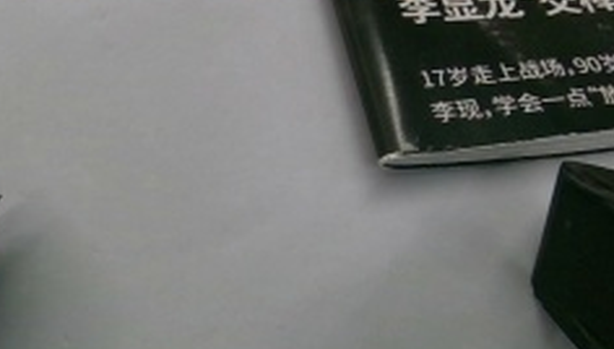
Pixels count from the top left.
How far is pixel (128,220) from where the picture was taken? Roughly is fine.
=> I'd estimate 10 centimeters.
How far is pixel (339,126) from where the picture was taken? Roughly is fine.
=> I'd estimate 11 centimeters.
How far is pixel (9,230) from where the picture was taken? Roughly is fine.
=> I'd estimate 9 centimeters.
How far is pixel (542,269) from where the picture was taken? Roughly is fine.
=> I'd estimate 10 centimeters.
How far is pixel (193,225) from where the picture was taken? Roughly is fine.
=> I'd estimate 10 centimeters.
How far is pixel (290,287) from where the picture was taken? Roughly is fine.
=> I'd estimate 10 centimeters.
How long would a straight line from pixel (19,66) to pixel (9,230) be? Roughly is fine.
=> Approximately 3 centimeters.
